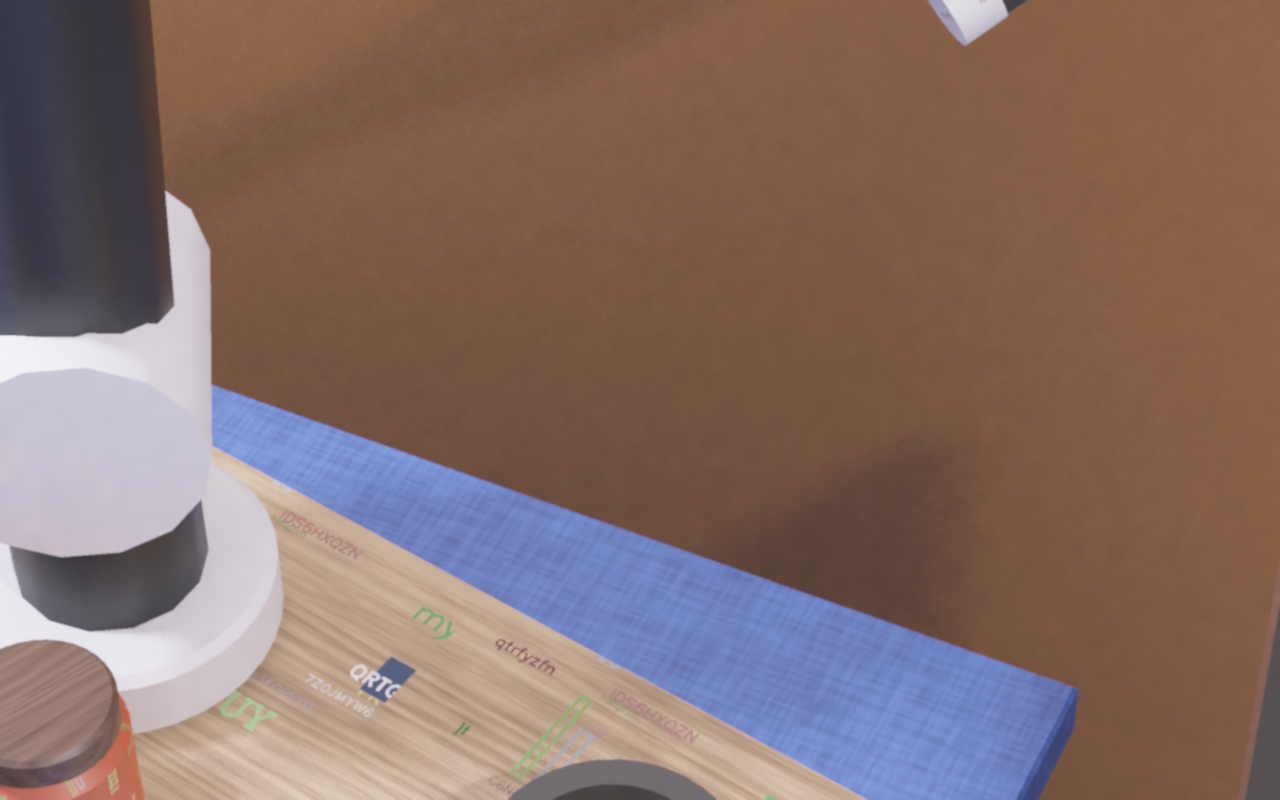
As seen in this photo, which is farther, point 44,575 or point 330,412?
point 330,412

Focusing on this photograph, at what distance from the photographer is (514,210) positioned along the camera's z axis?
1866 mm

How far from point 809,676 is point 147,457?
0.29 metres

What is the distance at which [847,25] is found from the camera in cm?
167.4

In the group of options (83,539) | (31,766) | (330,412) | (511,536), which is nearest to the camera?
(31,766)

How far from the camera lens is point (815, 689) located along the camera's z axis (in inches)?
56.64

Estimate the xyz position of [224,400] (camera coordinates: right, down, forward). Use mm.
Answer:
(-180, 0, 1555)

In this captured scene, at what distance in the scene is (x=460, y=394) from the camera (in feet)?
6.53

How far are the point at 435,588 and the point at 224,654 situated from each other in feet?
0.34

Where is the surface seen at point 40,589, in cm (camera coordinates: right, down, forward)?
(-23.5, 7.4, 141.0)

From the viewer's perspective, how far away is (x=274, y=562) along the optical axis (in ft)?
4.74

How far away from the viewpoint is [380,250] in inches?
76.24

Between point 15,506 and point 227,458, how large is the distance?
0.20m

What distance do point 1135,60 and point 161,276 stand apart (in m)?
0.51

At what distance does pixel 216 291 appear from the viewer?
2.02m

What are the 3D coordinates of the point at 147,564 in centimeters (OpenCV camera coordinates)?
(-19.2, 6.4, 139.9)

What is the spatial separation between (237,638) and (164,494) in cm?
10.0

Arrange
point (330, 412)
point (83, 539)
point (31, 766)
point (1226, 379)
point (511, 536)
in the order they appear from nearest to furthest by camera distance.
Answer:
point (31, 766) < point (83, 539) < point (511, 536) < point (1226, 379) < point (330, 412)

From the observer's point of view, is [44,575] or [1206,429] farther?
[1206,429]

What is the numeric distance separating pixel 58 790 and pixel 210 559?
19.2cm

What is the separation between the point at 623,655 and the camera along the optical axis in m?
1.45

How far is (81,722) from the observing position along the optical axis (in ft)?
4.16
